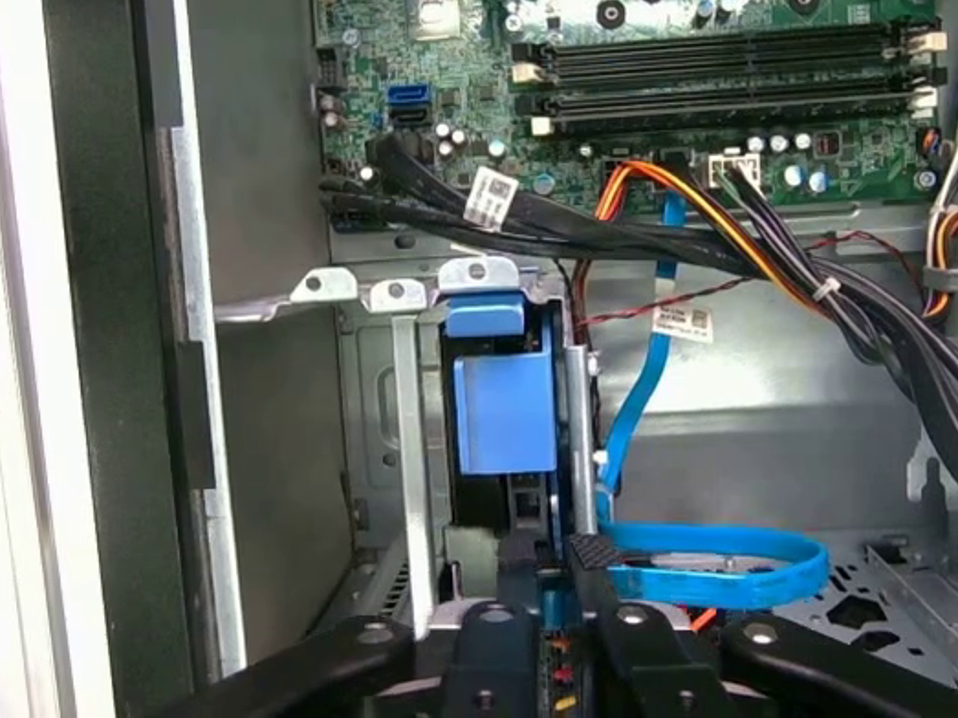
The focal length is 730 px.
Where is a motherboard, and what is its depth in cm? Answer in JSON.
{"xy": [550, 11], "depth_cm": 29.0}
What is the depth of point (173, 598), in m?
0.150
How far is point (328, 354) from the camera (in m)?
0.303
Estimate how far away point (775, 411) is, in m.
0.313
